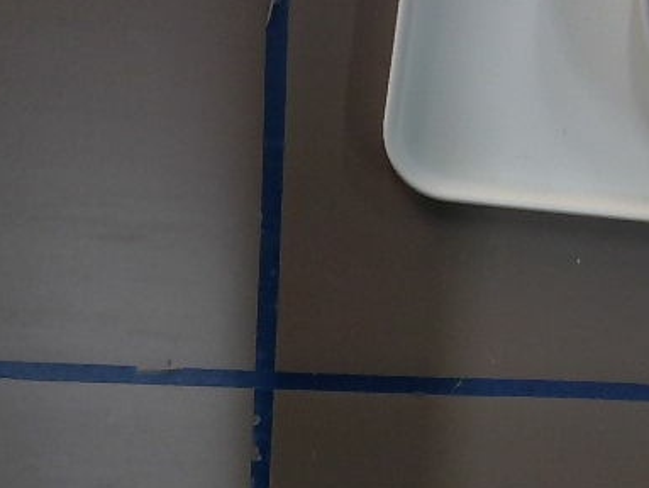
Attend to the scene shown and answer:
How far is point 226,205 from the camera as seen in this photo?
14.92 inches

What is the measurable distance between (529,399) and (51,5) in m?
0.30

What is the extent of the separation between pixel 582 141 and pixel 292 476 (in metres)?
0.23

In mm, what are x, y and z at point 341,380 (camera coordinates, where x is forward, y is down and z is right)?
(401, 70, 9)

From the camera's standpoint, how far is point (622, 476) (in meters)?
0.42

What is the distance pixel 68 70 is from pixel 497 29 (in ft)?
0.64

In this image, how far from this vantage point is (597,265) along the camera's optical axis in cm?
39.4

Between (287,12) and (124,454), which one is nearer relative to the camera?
(287,12)

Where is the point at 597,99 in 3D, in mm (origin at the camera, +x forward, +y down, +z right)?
(375, -68, 129)

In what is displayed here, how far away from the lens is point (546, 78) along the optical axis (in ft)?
1.22

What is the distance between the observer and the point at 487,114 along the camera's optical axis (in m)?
0.37

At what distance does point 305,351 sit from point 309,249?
0.174ft

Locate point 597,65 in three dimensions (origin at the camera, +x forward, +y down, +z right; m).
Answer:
(0.371, -0.083, 0.127)

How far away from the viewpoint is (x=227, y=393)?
40.0 centimetres

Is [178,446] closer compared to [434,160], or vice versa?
[434,160]

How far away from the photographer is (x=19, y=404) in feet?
1.30

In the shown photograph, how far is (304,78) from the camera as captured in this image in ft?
1.21

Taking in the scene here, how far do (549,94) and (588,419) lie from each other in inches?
6.73

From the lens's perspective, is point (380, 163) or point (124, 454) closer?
point (380, 163)

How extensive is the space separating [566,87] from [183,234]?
0.19m

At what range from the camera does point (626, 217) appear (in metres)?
0.38
